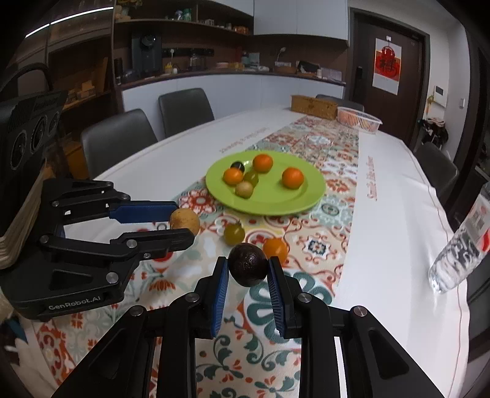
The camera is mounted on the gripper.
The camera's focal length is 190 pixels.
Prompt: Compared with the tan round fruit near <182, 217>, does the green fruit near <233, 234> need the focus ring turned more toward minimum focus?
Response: no

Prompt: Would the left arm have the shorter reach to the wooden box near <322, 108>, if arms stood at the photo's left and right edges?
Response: no

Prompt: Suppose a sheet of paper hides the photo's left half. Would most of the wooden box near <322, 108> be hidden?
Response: no

